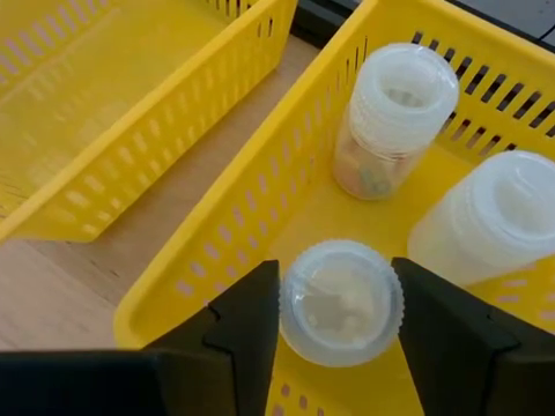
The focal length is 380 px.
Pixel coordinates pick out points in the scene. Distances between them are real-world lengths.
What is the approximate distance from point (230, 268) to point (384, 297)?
0.069m

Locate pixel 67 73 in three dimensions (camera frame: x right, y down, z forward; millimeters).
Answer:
(-101, -65, 186)

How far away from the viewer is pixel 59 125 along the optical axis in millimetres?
177

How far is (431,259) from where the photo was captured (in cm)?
13.1

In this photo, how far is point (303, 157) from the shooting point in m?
0.146

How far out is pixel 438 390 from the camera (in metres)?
0.075

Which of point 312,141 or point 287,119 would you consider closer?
point 287,119

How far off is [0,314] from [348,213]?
14.6 cm

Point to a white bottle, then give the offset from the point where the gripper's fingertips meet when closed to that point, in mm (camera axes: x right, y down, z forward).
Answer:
[341,303], offset (-2, 1, -27)

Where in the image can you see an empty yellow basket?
[66,105]

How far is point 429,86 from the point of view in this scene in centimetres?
11.4

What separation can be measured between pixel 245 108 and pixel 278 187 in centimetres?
6.3

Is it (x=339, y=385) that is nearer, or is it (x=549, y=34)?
(x=339, y=385)

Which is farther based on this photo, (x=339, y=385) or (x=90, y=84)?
(x=90, y=84)

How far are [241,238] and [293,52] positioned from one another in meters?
0.113

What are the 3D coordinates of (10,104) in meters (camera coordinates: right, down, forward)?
(-0.124, -0.048, 0.180)

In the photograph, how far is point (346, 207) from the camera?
6.45 inches

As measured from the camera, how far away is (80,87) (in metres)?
0.184

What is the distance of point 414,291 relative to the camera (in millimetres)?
86
